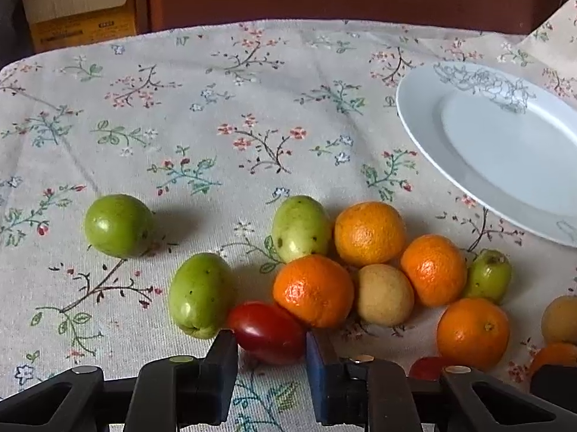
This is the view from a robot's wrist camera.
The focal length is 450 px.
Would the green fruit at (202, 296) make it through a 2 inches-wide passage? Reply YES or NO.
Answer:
YES
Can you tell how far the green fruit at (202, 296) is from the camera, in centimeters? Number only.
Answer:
16.7
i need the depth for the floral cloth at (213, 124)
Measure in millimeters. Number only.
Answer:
275
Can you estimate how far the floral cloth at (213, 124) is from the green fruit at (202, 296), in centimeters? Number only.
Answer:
14.3
